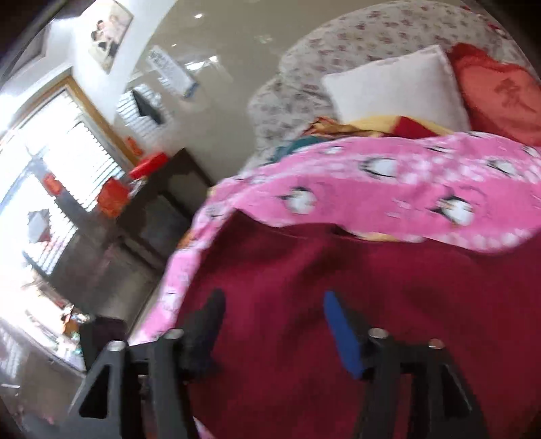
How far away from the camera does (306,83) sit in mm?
572

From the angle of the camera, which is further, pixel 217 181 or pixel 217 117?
pixel 217 181

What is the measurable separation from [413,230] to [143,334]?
54.0cm

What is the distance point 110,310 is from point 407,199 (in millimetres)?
2576

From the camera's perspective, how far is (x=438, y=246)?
13.0 cm

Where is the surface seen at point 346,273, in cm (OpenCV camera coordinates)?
(6.2, 2.8, 16.5)

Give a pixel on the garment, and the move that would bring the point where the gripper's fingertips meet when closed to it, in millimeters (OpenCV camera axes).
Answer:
[372,304], offset (73, 11, 8)

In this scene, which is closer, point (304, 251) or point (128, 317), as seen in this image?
point (304, 251)

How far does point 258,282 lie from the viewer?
198 mm

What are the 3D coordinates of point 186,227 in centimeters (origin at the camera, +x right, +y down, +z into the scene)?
(-107.1, -15.3, 247.5)

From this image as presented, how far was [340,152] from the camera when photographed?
11.84 inches

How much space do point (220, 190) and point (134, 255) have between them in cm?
185.4

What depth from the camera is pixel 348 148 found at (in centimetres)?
30.1

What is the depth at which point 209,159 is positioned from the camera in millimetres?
1552

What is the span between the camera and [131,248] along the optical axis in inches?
71.68

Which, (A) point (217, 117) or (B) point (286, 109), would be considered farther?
(A) point (217, 117)

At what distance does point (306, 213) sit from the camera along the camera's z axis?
0.801ft

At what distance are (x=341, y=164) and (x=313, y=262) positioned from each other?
16.7cm
